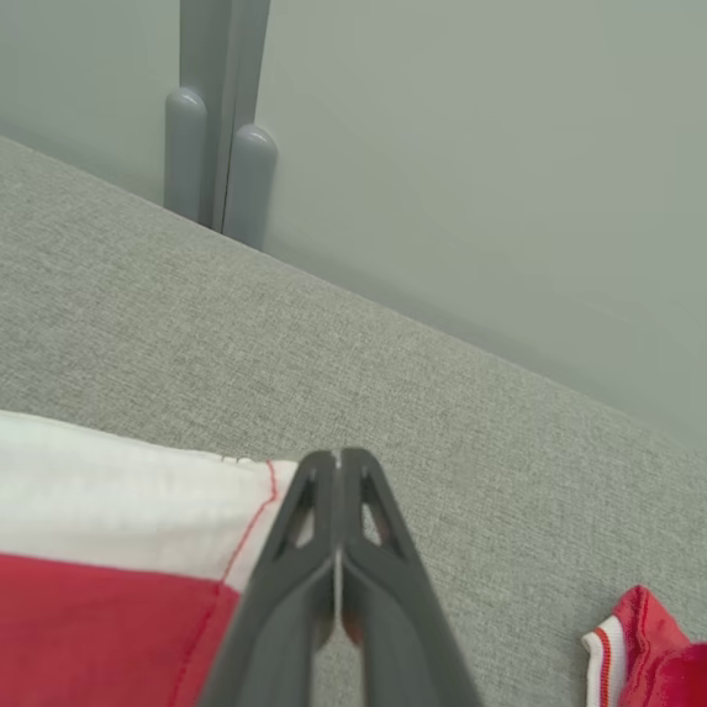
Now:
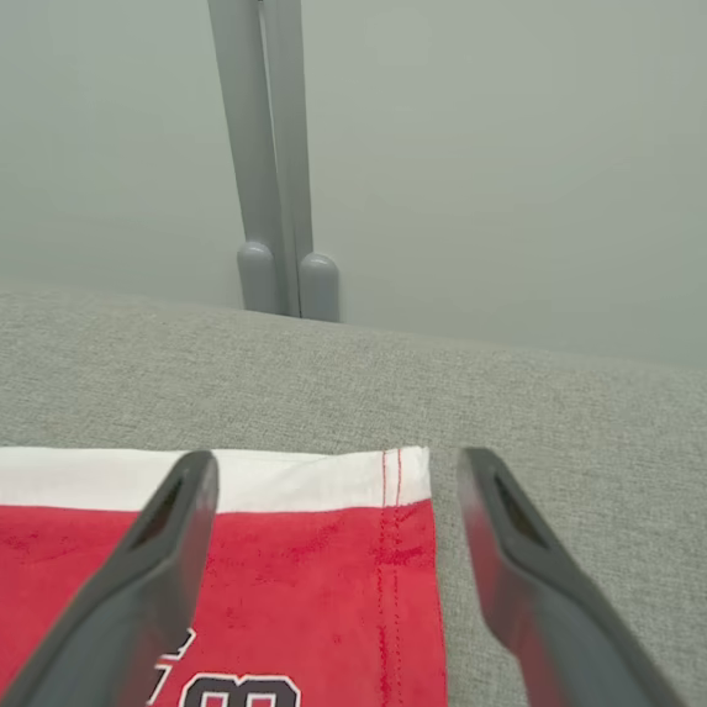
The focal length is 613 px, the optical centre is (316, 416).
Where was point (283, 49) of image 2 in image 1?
out of view
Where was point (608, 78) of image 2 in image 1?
[623, 30]
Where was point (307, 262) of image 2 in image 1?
[244, 133]
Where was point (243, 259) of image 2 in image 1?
[173, 107]
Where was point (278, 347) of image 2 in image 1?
[158, 272]
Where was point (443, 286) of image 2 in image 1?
[384, 204]
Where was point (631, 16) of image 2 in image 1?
out of view
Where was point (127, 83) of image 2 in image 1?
out of view
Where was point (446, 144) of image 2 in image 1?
[428, 47]
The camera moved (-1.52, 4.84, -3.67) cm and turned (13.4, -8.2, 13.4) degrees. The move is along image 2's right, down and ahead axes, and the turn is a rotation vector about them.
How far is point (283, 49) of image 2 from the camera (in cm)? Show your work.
In image 1: out of view, so can't triangulate
Estimated depth: about 48.3 cm
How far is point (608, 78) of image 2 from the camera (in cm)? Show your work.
In image 1: (623, 30)
Lens distortion: too large to triangulate
Estimated depth: about 43.4 cm
